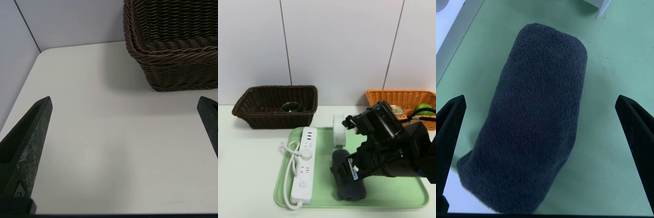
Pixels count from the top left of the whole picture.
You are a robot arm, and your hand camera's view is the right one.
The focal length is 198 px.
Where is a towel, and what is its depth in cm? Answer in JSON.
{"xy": [533, 121], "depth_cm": 12.6}
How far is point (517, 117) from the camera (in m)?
0.127
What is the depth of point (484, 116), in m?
0.182
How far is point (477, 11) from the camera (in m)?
0.184
